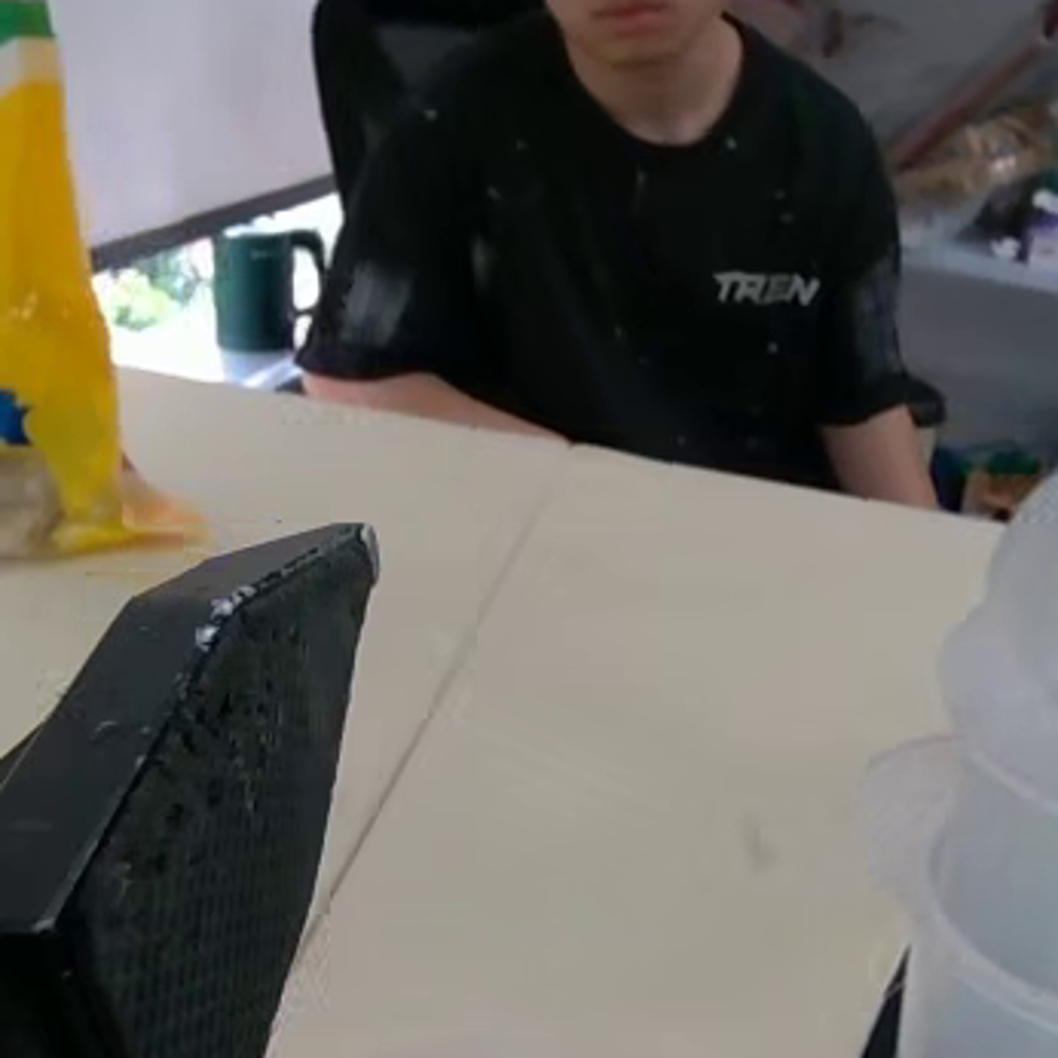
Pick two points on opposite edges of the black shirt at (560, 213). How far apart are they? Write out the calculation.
Physical size ≈ 44.7 cm
Edges: (369, 172), (895, 286)
Apparent size = sqrt((895 - 369)^2 + (286 - 172)^2) = 538 px
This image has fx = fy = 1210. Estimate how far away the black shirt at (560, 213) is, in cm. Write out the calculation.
Distance from the camera = focal length * physical size / apparent size = 1210 * 44.7 / 538 = 100.5 cm
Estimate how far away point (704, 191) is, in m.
0.961
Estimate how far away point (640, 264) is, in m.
0.967
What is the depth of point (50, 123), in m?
0.461
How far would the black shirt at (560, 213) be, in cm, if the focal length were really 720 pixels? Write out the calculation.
Distance from the camera = focal length * physical size / apparent size = 720 * 44.7 / 538 = 59.8 cm
